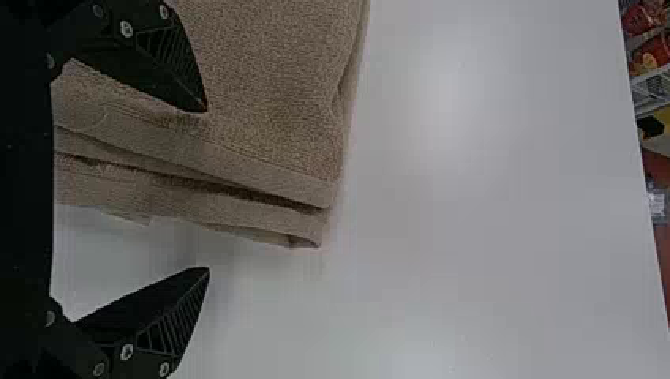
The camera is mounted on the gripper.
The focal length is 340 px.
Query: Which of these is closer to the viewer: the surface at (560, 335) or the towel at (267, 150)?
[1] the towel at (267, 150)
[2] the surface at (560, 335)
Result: 1
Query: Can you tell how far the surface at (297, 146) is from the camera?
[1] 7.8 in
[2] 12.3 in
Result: 1
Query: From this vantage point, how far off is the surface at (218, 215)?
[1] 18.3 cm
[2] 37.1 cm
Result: 1
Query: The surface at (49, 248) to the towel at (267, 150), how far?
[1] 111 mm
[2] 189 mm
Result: 1
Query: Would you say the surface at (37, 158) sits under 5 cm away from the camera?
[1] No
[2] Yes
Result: 1
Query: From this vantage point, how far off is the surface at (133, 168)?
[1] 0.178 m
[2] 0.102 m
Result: 1
